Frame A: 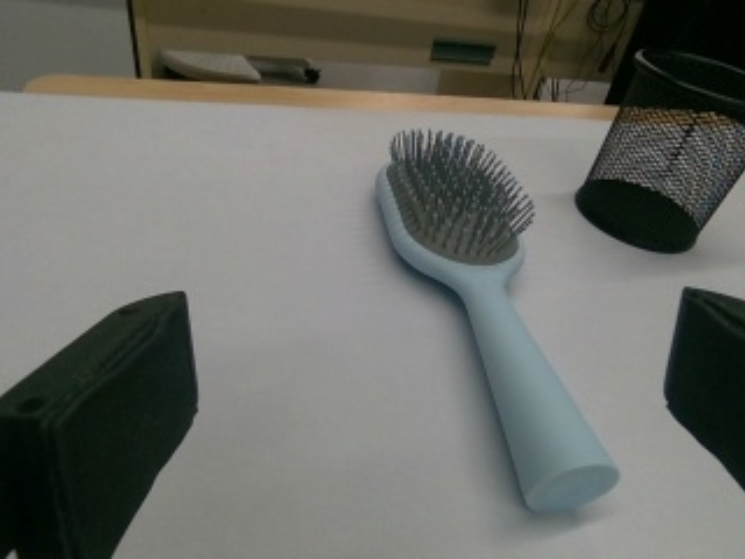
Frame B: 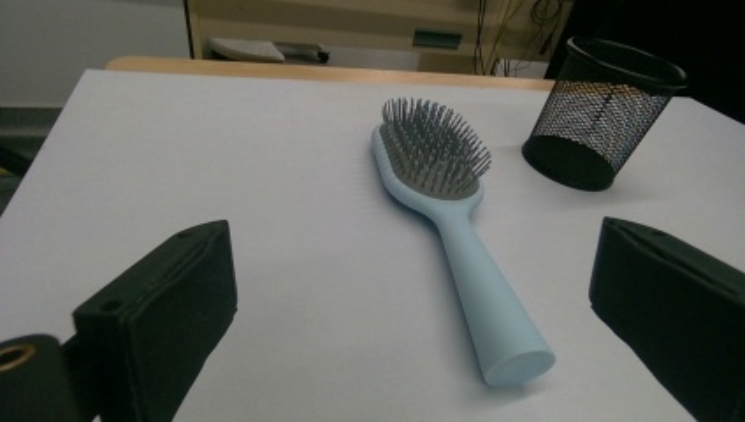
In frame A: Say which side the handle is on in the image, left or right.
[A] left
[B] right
[B]
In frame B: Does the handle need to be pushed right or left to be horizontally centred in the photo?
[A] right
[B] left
[B]
